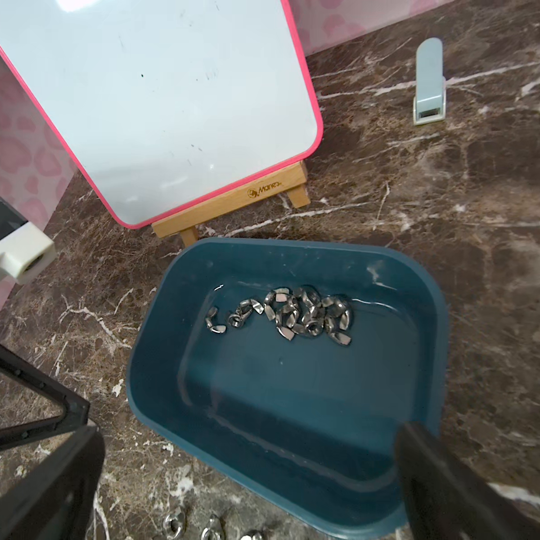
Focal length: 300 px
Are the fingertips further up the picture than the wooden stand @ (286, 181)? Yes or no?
no
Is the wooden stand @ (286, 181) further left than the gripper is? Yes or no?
no
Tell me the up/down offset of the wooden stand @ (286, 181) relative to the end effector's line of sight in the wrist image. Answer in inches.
up by 1.1 inches
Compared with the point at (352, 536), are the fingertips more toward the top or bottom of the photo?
top
